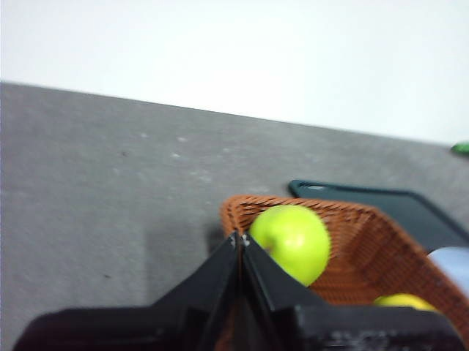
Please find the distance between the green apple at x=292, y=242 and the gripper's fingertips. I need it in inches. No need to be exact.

I estimate 6 inches.

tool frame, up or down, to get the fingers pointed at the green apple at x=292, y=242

The gripper should go down.

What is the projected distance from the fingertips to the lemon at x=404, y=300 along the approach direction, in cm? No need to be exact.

Looks like 9 centimeters.

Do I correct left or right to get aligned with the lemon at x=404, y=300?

Right, as far as I can tell.

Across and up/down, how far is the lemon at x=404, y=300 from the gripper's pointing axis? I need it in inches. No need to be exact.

Go 5 inches to the right and 4 inches down.

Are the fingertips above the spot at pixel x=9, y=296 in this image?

Yes.

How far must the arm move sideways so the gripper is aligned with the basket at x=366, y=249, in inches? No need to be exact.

I'd say 5 inches to the right.

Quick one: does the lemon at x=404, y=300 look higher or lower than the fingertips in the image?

In the image, the lemon at x=404, y=300 appears lower than the fingertips.

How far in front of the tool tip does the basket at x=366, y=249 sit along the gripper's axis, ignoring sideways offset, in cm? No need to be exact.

Roughly 20 centimeters.

